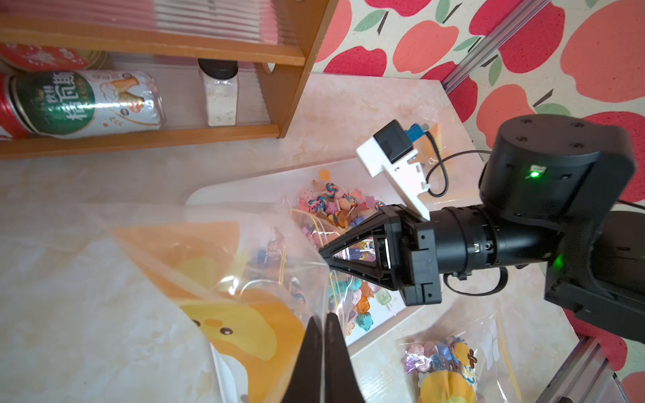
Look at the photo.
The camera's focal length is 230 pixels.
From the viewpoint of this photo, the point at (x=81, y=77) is 234 millimetres away.
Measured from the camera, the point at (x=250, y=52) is 229 millimetres away.
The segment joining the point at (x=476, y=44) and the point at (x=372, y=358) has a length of 781 millimetres.
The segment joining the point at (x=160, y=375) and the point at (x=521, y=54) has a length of 926 millimetres.
